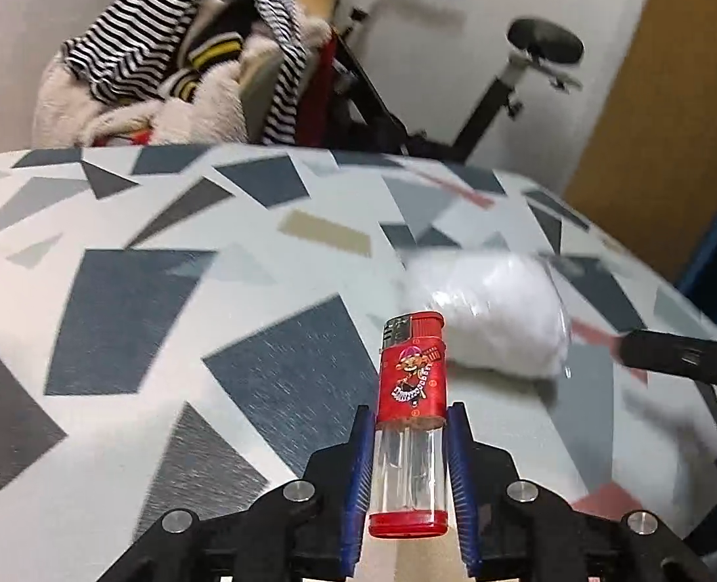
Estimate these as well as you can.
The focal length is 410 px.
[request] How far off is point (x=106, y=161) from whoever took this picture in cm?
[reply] 41.0 cm
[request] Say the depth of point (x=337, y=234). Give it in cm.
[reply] 36.4 cm
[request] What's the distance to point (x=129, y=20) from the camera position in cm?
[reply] 59.5 cm
